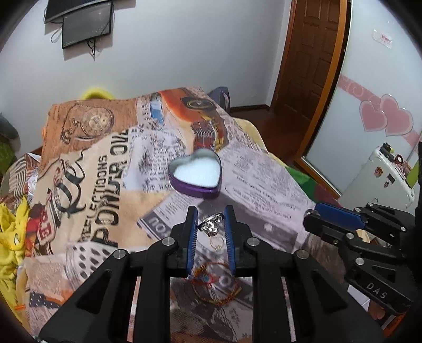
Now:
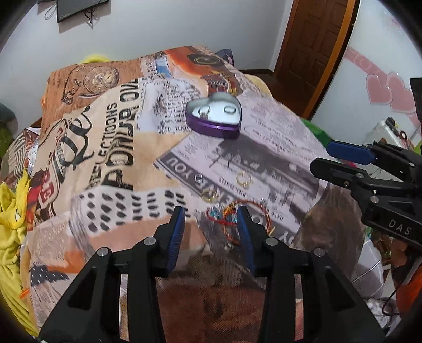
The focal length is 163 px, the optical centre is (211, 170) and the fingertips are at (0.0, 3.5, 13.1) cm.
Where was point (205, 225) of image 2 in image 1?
[176, 284]
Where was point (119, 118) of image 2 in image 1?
[109, 172]
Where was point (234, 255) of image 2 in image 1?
[199, 310]
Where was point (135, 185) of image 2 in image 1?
[119, 243]
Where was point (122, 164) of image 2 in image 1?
[108, 224]
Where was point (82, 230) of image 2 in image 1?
[75, 276]
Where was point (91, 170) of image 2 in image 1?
[83, 223]
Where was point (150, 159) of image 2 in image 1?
[134, 218]
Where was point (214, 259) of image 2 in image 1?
[179, 312]
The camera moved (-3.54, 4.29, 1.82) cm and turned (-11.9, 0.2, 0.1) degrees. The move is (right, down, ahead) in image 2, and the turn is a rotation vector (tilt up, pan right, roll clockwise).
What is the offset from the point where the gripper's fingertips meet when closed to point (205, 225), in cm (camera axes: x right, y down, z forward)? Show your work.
Match in image 1: (176, 284)
Lens distortion: too large to triangulate
Depth: about 16.3 cm
Right of the camera: about -0.7 cm
Down from the camera: about 5.8 cm
Offset = (right, down, depth) - fingertips = (-0.7, 5.8, 16.3) - (0.0, 3.5, 13.1) = (-0.7, 2.3, 3.2) cm
Would closing now pinch that exact spot? no
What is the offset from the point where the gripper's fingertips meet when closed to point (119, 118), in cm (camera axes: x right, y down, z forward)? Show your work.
Match in image 1: (109, 172)
Lens distortion: too large to triangulate
Depth: about 25.5 cm
Right of the camera: about -17.1 cm
Down from the camera: about -9.5 cm
Offset = (right, down, depth) - fingertips = (-17.1, -9.5, 25.5) - (0.0, 3.5, 13.1) = (-17.1, -13.0, 12.4) cm
Would closing now pinch that exact spot? no
